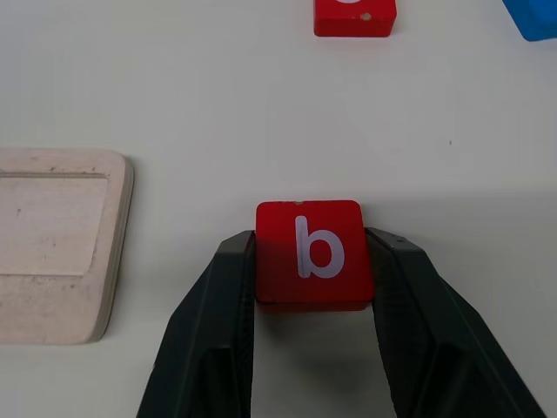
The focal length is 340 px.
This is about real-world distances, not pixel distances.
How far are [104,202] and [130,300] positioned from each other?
0.108 feet

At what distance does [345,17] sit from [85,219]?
0.124m

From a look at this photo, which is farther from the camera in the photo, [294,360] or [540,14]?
[540,14]

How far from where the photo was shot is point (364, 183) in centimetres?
12.6

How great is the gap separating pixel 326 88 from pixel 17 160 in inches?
4.64

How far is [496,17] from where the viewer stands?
15.7 centimetres

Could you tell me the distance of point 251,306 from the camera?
0.259 feet

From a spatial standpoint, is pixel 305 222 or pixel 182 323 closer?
pixel 182 323

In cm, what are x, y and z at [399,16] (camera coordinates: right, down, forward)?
(5.7, -8.8, 15.5)

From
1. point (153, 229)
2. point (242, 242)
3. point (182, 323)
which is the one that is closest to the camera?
point (182, 323)

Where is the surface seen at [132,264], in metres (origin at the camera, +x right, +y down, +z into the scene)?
(-0.046, 0.018, 0.112)

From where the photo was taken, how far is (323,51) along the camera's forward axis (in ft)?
0.487

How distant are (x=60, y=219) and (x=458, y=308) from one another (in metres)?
0.116

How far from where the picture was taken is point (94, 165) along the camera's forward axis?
117 mm

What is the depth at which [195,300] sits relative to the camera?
0.224ft

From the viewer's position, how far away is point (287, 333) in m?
0.105

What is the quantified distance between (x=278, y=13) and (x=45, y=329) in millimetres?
152

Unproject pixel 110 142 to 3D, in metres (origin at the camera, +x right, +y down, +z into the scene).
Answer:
(-0.062, -0.025, 0.129)

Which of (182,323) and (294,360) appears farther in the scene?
(294,360)

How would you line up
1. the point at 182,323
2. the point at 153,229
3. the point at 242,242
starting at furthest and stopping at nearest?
the point at 153,229, the point at 242,242, the point at 182,323

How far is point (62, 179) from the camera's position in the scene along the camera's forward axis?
0.116m

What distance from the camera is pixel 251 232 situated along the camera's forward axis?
0.315ft
